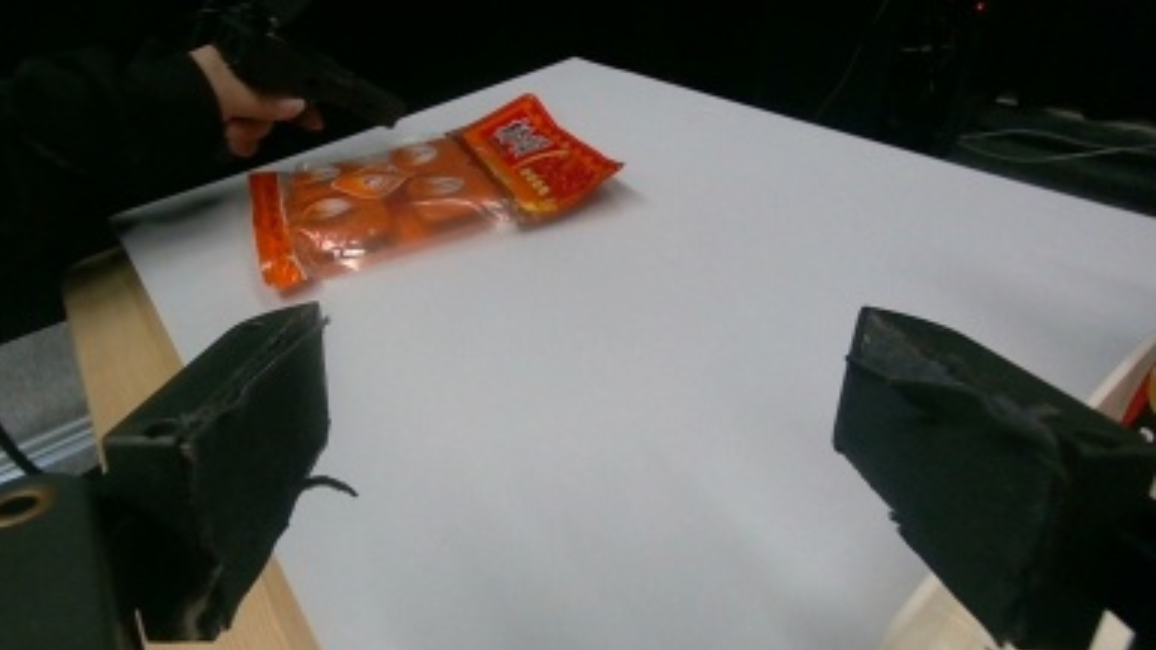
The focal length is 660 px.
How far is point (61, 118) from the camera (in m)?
0.420
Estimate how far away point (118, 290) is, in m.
0.463
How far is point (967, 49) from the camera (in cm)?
139.3
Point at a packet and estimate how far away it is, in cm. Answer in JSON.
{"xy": [350, 212], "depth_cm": 45.1}
